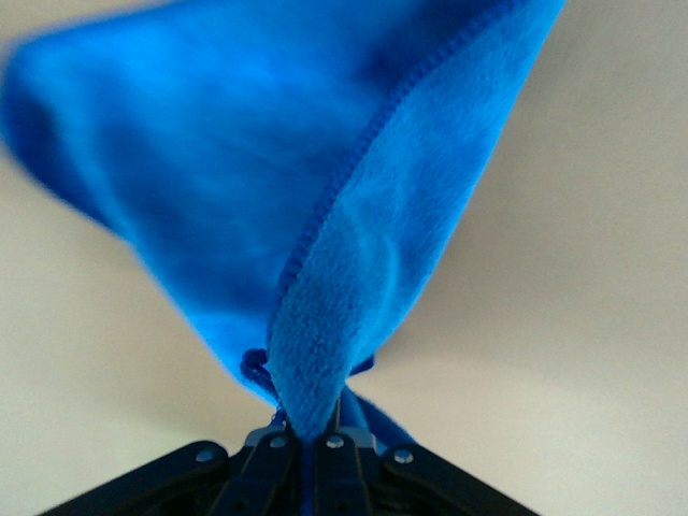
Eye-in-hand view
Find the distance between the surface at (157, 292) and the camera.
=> The camera is 26.3 centimeters from the surface at (157, 292).
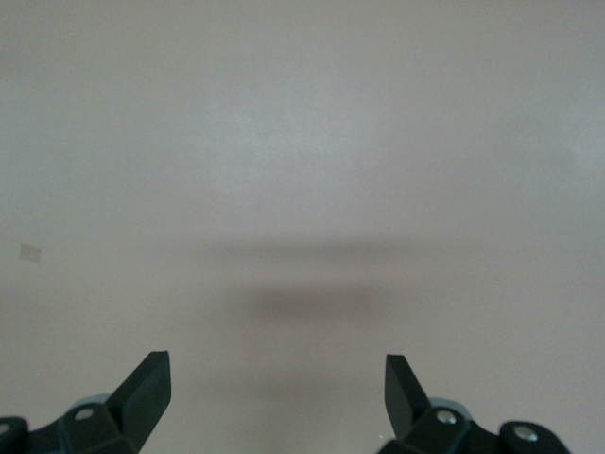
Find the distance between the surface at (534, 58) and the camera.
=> The camera is 53.3 centimeters from the surface at (534, 58).
